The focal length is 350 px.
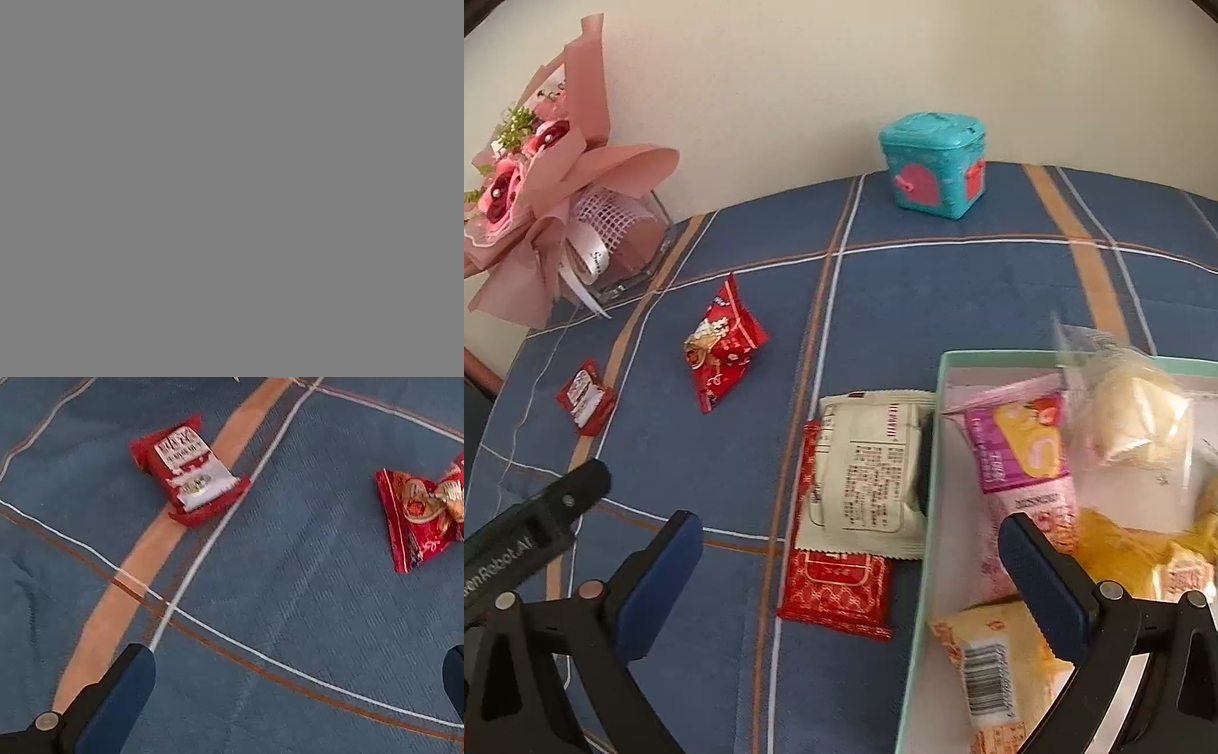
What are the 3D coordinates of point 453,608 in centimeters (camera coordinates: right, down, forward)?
(13.5, 2.8, 18.2)

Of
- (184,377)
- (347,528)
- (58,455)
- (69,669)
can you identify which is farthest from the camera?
(184,377)

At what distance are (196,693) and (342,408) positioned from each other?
0.802 ft

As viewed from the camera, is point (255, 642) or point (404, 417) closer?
point (255, 642)

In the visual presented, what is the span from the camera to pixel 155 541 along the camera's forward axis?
0.225 metres

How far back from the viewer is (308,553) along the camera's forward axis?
210 millimetres

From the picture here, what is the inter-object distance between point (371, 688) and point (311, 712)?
3.6cm

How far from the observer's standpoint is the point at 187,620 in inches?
7.86

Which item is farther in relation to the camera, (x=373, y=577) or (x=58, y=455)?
(x=58, y=455)

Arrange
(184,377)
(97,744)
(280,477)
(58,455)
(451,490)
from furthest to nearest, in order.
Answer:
(184,377) > (58,455) > (280,477) > (451,490) > (97,744)

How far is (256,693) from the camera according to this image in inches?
7.00

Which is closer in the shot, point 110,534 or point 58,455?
point 110,534

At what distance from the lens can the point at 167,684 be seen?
184mm

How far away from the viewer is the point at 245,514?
227mm

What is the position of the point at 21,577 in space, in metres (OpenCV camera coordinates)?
(-0.156, 0.010, 0.222)

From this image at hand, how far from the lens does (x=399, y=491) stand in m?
0.201

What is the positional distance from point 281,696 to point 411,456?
0.199m

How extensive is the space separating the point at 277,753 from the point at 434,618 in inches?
4.72

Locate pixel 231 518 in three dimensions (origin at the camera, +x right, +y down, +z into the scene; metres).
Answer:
(-0.001, -0.030, 0.226)

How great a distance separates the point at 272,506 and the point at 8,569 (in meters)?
0.203

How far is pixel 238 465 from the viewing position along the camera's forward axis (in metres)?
0.245

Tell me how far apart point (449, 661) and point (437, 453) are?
21.1 cm

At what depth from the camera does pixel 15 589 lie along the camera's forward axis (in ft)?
0.714
